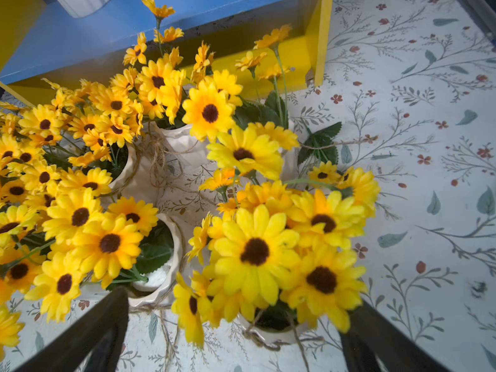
the white pot at (173, 141) distance (gripper tips) - 23.7cm
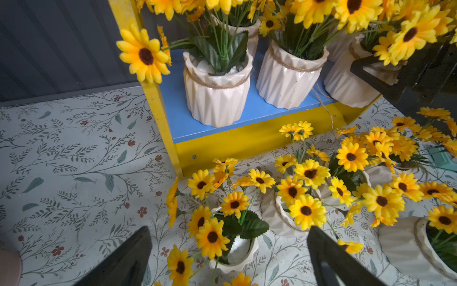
the blue board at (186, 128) distance (gripper tips) - 16.4cm
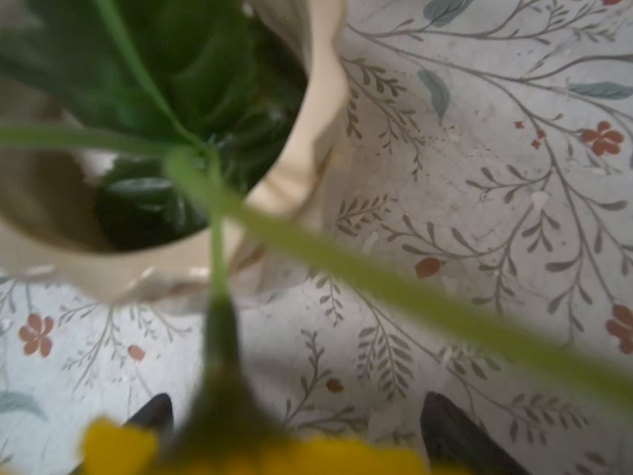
the white sunflower pot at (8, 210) distance (gripper tips) - 9.5cm
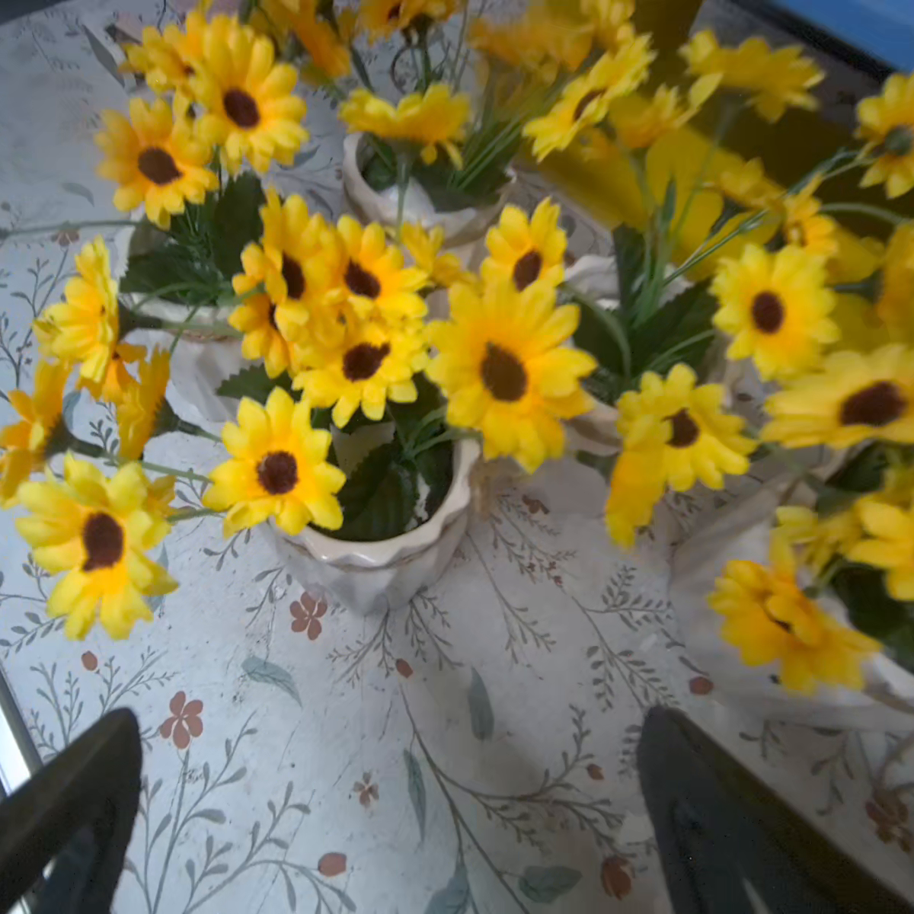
the white pot at (369, 576) distance (gripper tips) - 8.2cm
